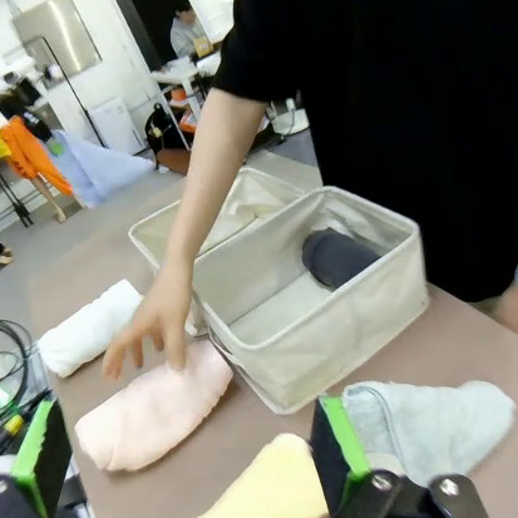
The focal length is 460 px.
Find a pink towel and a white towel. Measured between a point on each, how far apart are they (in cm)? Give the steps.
Pink towel: pixel (141, 422), depth: about 58.1 cm
White towel: pixel (83, 336), depth: about 78.7 cm
Difference in the image plane: about 15.2 cm
Depth difference = 78.7 - 58.1 = 20.6 cm
Straight-line distance = sqrt(difference in the image plane^2 + depth difference^2) = sqrt(15.2^2 + 20.6^2) = 25.6 cm
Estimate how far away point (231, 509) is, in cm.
43.6
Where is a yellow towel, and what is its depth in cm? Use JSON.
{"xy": [272, 506], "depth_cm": 42.5}
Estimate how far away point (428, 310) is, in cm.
59.6
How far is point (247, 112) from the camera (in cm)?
61.1
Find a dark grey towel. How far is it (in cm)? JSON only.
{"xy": [334, 255], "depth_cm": 65.7}
